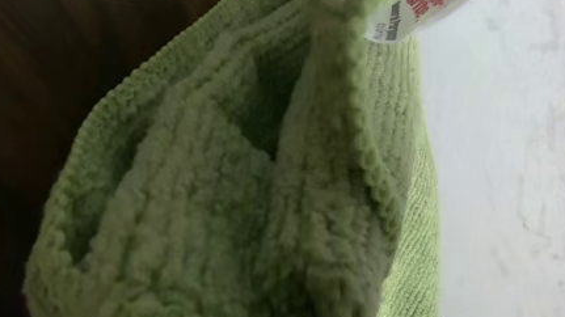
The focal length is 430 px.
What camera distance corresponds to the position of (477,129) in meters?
0.232

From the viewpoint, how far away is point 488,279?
31.7 centimetres

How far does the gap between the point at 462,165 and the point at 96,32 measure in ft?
0.717

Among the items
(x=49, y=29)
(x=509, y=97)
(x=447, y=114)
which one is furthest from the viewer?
(x=447, y=114)

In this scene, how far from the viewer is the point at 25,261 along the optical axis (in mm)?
88

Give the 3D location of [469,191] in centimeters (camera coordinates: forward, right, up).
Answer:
(26.5, 12.0, -2.1)

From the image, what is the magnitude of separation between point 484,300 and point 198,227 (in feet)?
1.097

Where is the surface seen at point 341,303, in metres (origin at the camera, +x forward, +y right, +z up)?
(0.066, 0.009, -0.022)

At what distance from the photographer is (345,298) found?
6.6cm

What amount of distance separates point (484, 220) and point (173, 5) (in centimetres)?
24.4

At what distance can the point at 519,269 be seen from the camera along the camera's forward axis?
0.296 m

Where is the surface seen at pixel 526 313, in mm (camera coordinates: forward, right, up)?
(328, 194, -124)

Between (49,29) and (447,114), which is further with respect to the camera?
(447,114)

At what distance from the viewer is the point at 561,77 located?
0.195 meters

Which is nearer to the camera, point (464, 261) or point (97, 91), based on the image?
point (97, 91)

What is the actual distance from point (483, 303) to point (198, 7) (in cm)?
32.7

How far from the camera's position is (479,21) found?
19.4 cm

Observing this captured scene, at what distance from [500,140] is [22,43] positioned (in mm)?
226

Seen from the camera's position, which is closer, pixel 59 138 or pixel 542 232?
pixel 59 138

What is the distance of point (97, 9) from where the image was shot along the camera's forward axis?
0.099 meters

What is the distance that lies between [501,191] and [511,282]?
3.80 inches

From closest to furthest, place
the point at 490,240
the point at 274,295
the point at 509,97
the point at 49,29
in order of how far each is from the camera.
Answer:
the point at 274,295 < the point at 49,29 < the point at 509,97 < the point at 490,240

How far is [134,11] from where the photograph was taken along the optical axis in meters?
0.107
